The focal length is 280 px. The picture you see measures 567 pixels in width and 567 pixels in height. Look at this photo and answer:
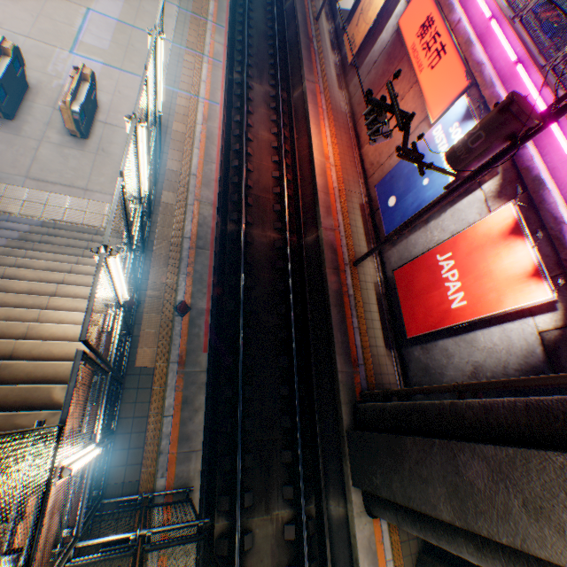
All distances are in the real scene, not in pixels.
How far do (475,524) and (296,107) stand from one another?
61.3 feet

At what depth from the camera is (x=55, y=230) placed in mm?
7660

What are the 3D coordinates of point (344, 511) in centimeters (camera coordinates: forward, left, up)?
(879, -188, -707)

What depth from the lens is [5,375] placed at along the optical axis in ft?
13.6

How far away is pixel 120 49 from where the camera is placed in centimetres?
1170

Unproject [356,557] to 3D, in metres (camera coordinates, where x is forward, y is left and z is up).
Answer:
(8.06, -2.08, -7.80)

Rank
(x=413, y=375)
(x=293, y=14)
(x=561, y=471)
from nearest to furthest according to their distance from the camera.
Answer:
(x=561, y=471) → (x=413, y=375) → (x=293, y=14)

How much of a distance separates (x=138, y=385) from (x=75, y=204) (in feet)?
19.1

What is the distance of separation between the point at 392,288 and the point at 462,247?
3698 mm

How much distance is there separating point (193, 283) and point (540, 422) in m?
8.85

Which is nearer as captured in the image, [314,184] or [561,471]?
[561,471]

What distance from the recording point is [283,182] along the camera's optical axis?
13.9 meters

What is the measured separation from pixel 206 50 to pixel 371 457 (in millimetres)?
18432

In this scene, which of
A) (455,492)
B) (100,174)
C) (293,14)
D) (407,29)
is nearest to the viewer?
(455,492)

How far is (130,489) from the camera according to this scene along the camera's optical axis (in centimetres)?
668

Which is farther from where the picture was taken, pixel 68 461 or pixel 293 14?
pixel 293 14

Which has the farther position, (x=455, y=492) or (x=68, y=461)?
(x=455, y=492)

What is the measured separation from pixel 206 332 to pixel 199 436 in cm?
283

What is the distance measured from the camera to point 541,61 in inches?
577

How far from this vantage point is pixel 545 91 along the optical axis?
7.75m

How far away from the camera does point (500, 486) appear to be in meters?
5.02

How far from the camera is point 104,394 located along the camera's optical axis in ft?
16.7

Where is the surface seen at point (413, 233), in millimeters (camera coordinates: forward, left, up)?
(11094, -5079, 1959)
